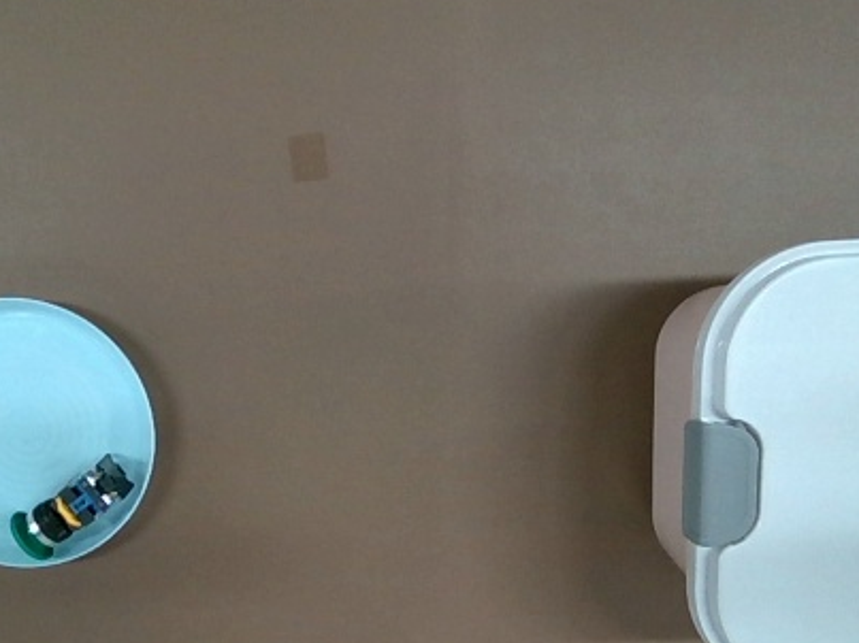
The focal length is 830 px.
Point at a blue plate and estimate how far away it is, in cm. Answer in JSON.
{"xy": [9, 394], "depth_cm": 56.6}
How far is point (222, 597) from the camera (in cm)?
59.0
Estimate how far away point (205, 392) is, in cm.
56.7
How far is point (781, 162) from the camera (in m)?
0.54
